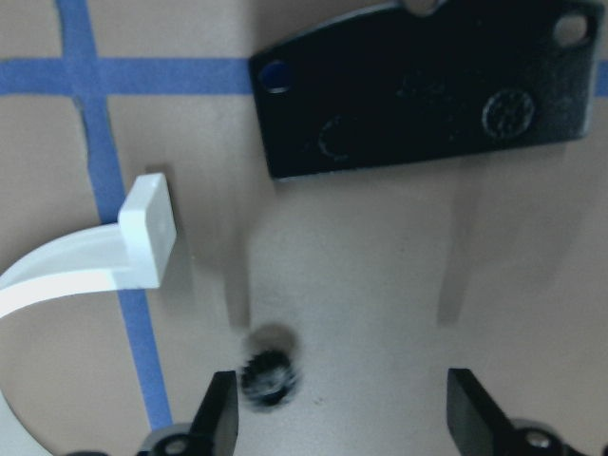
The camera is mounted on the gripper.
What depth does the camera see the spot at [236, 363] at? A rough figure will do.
0.17 m
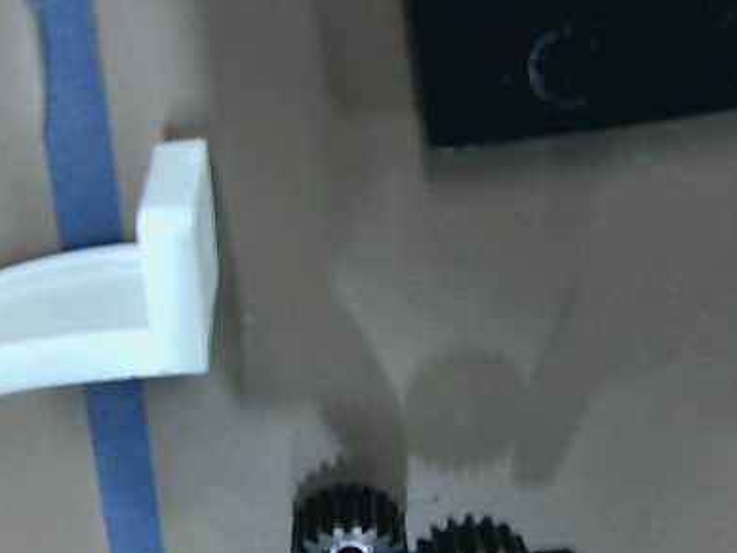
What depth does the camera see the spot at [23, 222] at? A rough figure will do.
0.14 m
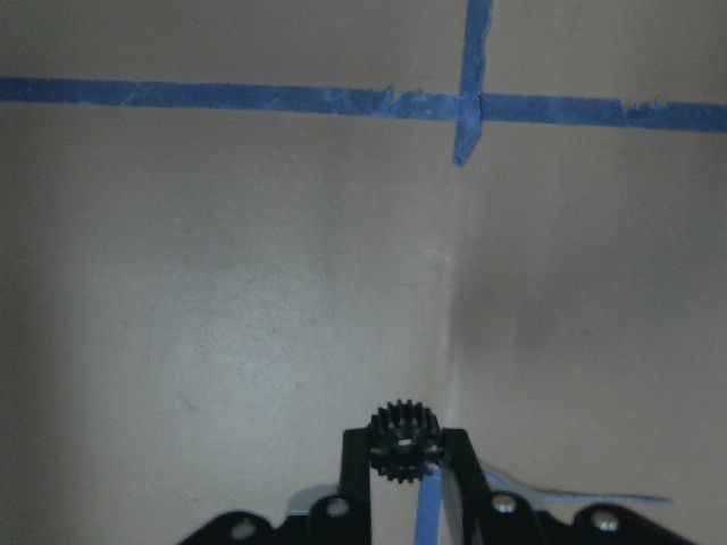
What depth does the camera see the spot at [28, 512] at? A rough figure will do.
0.26 m
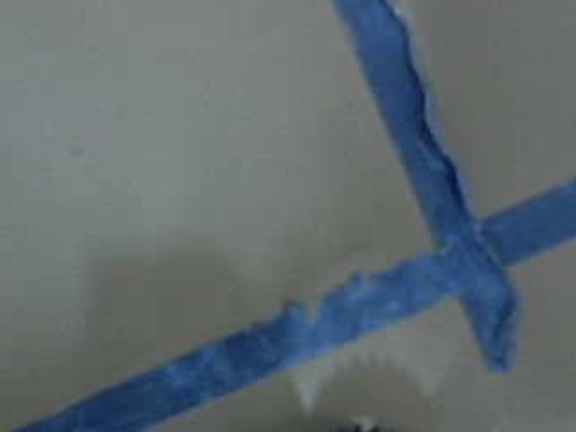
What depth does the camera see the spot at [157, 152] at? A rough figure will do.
0.14 m
